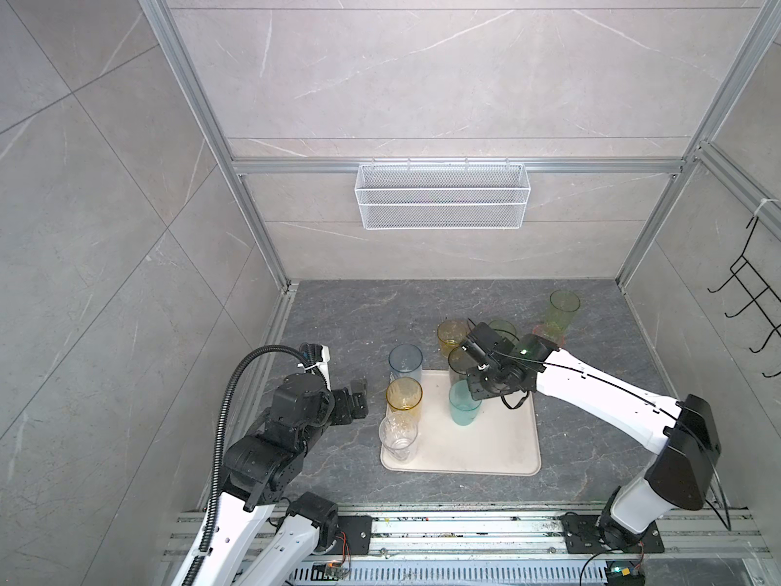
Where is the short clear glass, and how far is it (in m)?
(398, 429), 0.849 m
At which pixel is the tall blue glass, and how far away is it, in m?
(406, 356), 0.874 m
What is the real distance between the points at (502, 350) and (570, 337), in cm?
55.3
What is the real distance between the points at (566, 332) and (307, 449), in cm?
84.1
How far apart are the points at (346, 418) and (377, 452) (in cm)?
29.1
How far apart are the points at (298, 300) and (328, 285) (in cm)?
10.8
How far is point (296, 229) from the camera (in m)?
1.105
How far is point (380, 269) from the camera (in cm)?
124.5
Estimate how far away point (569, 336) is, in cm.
109.4
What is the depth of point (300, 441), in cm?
50.7
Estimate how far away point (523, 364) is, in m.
0.542
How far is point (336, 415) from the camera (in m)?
0.609
